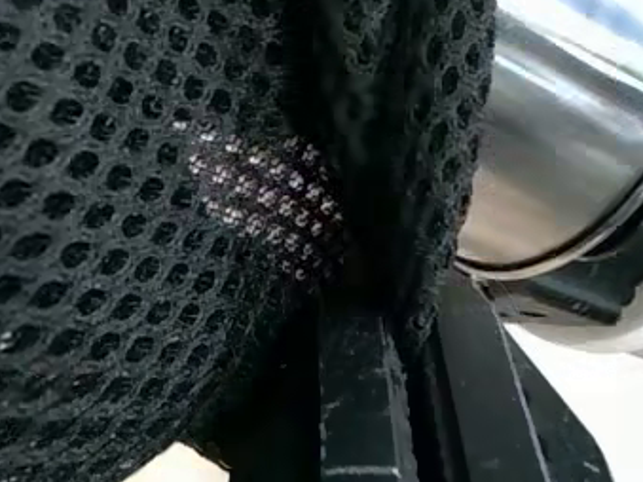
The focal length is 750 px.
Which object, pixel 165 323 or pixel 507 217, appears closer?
pixel 165 323

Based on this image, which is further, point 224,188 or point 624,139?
point 624,139

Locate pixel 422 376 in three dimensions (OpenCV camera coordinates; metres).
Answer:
(0.009, 0.012, 0.070)

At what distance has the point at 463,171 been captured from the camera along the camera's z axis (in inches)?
2.87

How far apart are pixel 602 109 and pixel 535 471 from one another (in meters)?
0.06

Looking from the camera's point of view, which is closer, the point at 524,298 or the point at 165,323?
the point at 165,323

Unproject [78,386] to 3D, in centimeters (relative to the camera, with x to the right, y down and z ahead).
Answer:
(-2.2, 1.3, 6.7)

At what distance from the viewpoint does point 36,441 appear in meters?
0.07

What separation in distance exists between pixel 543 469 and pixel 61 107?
4.9cm

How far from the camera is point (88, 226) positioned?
6.3 cm

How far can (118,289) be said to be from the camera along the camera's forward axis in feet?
0.22

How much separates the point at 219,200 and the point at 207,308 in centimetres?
1.0

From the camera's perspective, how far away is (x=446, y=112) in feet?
0.23

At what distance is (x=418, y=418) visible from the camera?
6.8 cm

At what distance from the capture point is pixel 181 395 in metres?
0.07

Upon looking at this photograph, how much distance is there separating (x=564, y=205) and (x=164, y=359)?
68 millimetres

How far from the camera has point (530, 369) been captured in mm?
71

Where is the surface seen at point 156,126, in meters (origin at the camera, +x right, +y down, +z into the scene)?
(-0.015, -0.010, 0.066)

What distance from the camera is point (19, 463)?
6.6cm

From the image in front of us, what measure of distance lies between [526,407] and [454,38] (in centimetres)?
3.4

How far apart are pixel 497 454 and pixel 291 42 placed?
0.04 meters
